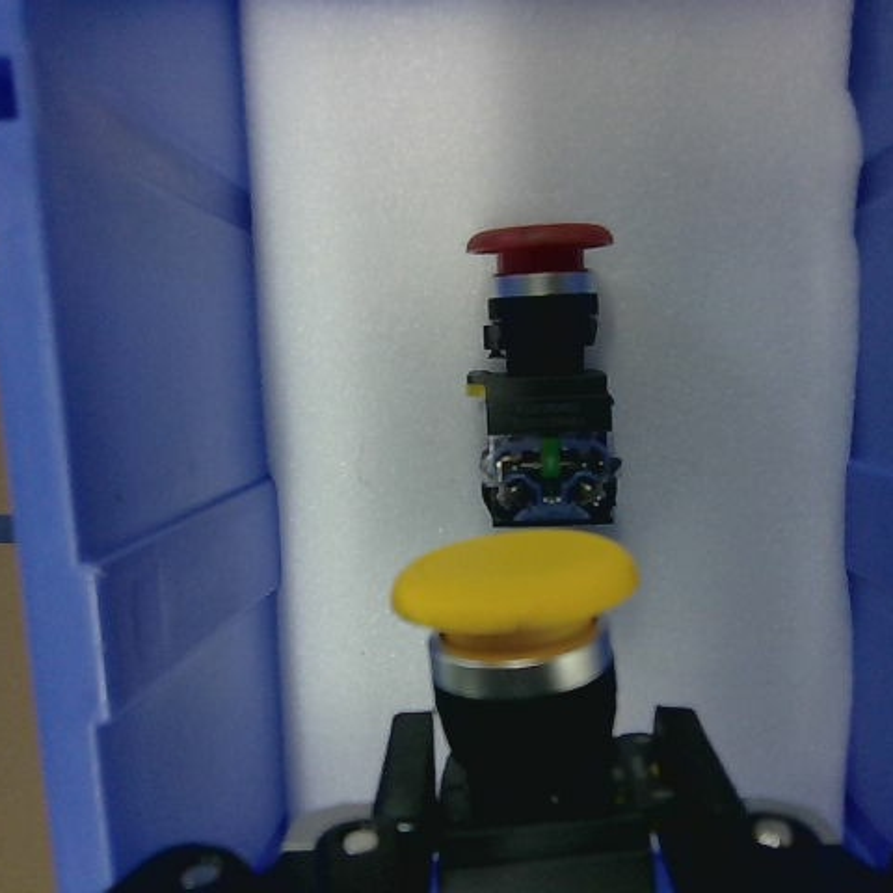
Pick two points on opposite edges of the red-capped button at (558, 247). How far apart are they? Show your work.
Actual size: about 3.4 cm
Edge pixels: (477, 253), (609, 244)
Apparent size = sqrt((609 - 477)^2 + (253 - 244)^2) = 132 px
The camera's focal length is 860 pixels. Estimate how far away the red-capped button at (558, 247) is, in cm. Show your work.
Depth = focal length * actual size / apparent size = 860 * 3.4 / 132 = 22.2 cm
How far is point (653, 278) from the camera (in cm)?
24.6
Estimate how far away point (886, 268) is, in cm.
22.5
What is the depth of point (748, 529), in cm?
25.2
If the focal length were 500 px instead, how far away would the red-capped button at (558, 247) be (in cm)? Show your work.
Depth = focal length * actual size / apparent size = 500 * 3.4 / 132 = 12.9 cm
